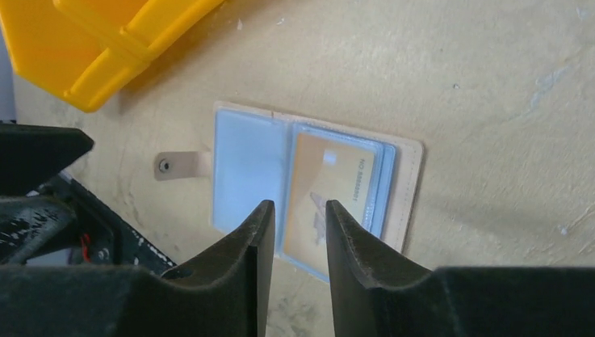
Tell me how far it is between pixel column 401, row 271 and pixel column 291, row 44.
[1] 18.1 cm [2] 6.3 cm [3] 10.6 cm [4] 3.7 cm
1
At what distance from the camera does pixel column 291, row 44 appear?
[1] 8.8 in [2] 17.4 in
1
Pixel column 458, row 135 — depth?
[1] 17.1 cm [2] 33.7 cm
1
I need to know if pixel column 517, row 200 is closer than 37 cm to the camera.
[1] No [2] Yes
2
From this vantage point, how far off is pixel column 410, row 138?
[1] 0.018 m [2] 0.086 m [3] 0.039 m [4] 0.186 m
4
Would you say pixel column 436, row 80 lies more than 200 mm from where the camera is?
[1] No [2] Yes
1
